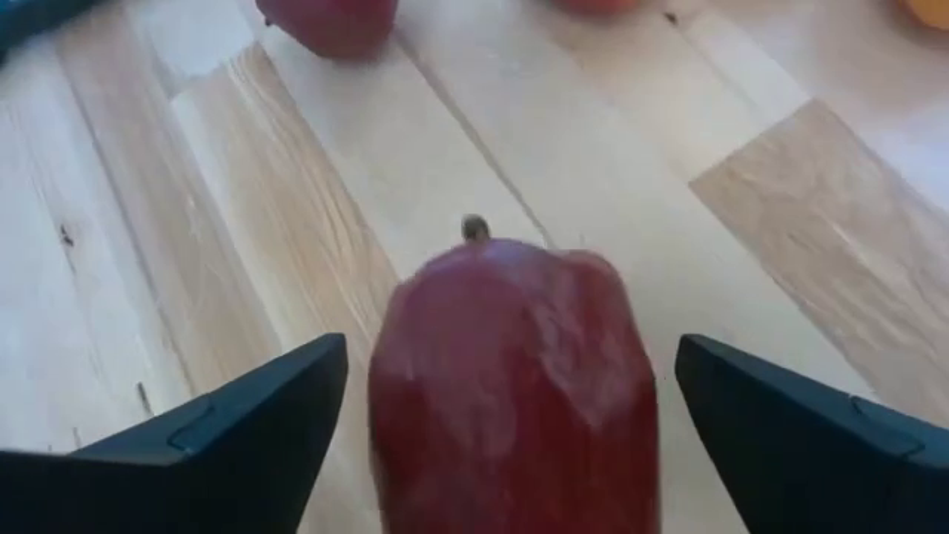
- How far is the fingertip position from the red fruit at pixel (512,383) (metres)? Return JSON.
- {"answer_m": 0.019}
